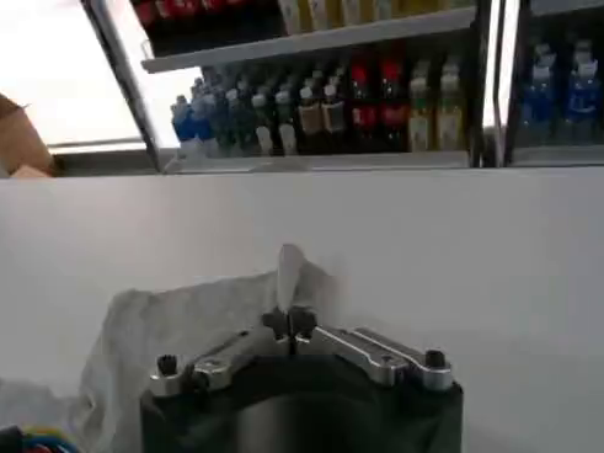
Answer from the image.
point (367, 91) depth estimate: 1030 millimetres
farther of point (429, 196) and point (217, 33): point (217, 33)
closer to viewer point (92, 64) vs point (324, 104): point (324, 104)
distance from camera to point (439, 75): 1024 millimetres
